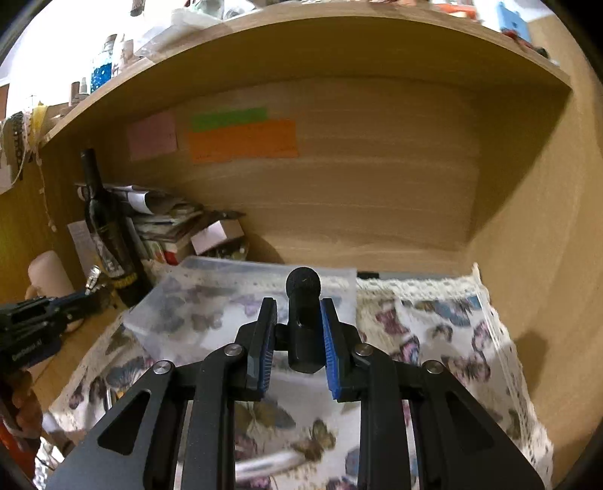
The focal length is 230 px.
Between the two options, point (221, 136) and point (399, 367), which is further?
point (221, 136)

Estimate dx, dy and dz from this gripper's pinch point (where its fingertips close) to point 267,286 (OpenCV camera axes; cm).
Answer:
(-4.7, 2.4, 25.1)

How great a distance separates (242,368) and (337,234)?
35.5 centimetres

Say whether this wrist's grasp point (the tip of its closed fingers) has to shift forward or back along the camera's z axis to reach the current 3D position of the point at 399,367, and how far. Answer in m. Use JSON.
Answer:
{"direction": "back", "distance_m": 0.062}

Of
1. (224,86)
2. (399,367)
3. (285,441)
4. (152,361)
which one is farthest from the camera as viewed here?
(224,86)

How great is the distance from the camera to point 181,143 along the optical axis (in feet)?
1.226

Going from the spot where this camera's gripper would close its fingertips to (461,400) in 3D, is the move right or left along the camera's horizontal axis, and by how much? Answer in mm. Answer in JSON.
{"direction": "right", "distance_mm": 50}

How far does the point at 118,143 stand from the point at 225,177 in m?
0.315

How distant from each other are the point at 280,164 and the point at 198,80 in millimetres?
206

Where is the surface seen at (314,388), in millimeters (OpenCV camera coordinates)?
(21, 149, 219)

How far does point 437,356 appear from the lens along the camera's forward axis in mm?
228

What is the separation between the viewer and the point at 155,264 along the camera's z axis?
0.367 m

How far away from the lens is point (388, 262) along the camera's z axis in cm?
41.1

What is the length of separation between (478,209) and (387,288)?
215 mm

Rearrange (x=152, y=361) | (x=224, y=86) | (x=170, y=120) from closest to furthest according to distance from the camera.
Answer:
(x=152, y=361) < (x=224, y=86) < (x=170, y=120)

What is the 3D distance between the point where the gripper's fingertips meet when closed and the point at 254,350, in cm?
5.5

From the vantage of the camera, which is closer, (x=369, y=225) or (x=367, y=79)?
(x=367, y=79)

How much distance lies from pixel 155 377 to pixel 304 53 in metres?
0.346

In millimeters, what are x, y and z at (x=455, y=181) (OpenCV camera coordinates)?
(267, -115, 309)

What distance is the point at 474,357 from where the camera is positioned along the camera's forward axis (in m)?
0.210

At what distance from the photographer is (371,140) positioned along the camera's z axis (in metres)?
0.317

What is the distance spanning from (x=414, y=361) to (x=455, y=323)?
0.100 metres

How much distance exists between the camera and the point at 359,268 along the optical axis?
16.89 inches

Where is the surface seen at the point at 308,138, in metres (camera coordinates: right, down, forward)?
(0.020, -0.175, 0.336)

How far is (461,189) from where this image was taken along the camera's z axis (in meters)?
0.313

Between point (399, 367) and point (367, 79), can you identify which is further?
point (367, 79)

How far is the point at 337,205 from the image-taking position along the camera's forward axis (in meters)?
0.381
